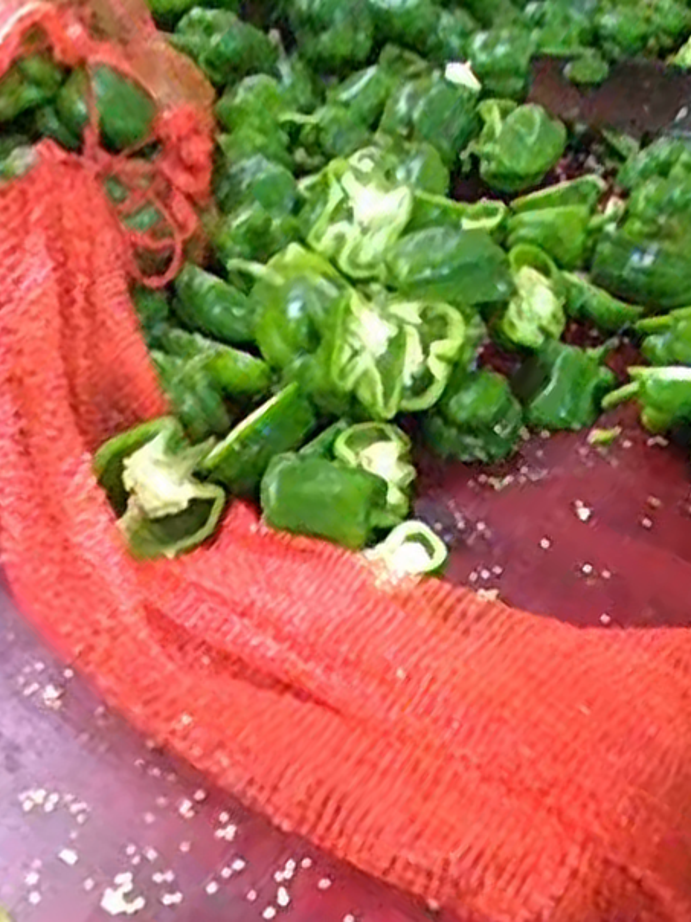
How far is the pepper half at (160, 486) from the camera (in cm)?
63.8
